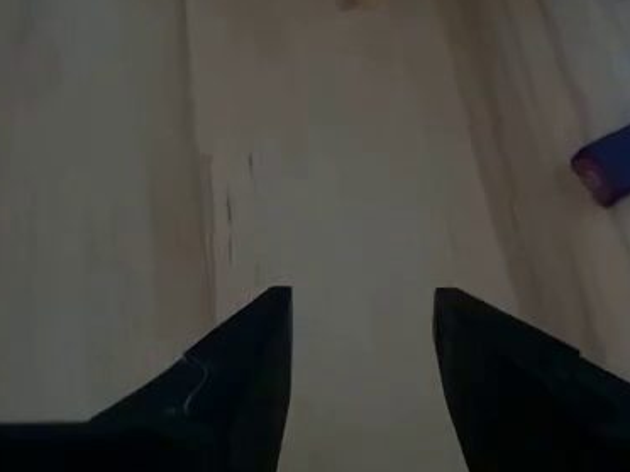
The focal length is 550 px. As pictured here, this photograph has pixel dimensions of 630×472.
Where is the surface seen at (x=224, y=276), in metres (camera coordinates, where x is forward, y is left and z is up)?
(0.201, 0.033, -0.015)

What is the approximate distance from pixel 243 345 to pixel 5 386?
5.76 inches

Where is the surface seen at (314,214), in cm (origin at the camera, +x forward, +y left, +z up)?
(21.2, 0.0, 0.9)

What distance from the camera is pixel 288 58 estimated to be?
0.774ft

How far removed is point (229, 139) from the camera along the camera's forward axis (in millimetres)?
221

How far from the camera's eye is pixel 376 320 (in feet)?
0.653

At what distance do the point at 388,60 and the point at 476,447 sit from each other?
0.189 metres

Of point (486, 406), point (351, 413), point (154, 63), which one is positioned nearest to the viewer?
point (486, 406)

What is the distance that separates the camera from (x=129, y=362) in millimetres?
189

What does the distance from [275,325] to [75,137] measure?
16.8 cm

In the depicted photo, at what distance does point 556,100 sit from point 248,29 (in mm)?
138

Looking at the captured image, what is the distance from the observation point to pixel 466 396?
0.089 metres

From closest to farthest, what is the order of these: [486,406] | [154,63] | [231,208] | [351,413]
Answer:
[486,406]
[351,413]
[231,208]
[154,63]

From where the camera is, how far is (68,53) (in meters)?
0.231

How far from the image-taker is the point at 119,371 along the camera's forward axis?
18.8 centimetres

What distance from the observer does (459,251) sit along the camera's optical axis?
0.210 meters

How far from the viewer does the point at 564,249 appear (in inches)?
8.36

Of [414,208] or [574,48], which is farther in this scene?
[574,48]

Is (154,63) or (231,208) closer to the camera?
(231,208)

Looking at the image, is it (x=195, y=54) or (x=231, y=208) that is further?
(x=195, y=54)

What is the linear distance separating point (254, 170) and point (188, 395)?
0.525ft

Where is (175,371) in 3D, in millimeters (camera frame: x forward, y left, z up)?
(69, 18, -17)

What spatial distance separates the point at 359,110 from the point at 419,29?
2.07 inches
